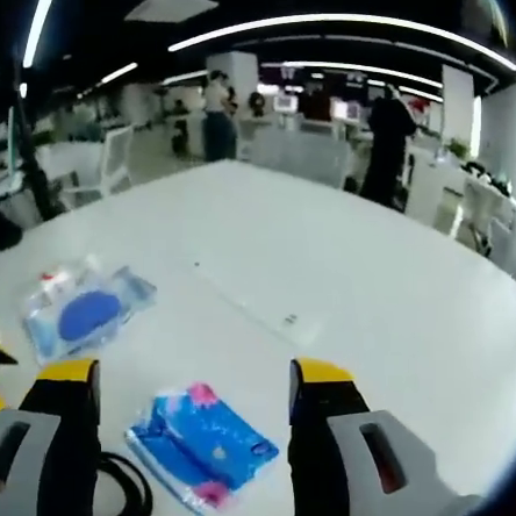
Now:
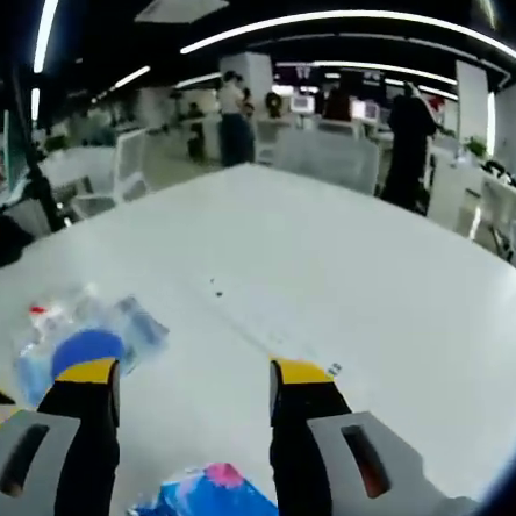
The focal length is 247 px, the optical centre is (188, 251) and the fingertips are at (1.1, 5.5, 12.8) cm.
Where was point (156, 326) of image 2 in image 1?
[146, 286]
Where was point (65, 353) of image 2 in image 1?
[70, 313]
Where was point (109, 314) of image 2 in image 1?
[108, 280]
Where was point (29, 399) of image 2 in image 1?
[39, 351]
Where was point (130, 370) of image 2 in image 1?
[126, 320]
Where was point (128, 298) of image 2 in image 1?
[123, 267]
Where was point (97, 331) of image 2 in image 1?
[97, 293]
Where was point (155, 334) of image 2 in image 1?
[145, 291]
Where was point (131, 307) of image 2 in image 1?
[126, 274]
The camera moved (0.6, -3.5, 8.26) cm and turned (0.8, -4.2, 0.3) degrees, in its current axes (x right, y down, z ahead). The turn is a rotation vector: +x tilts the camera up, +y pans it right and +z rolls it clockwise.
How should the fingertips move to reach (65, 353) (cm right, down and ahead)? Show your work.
In image 1: (70, 313)
Lens distortion: too large to triangulate
Depth by eye: about 27.9 cm
Right of the camera: about -16.4 cm
Down from the camera: about 13.7 cm
Offset = (right, down, depth) - fingertips = (-16.4, 13.7, 27.9) - (1.1, 5.5, 12.8) = (-17.5, 8.2, 15.1) cm
Would the fingertips close on that exact spot? no
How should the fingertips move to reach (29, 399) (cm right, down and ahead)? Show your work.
In image 1: (39, 351)
Lens distortion: too large to triangulate
Depth by eye: about 21.3 cm
Right of the camera: about -19.4 cm
Down from the camera: about 18.1 cm
Offset = (right, down, depth) - fingertips = (-19.4, 18.1, 21.3) - (1.1, 5.5, 12.8) = (-20.5, 12.6, 8.5) cm
Would the fingertips close on that exact spot? no
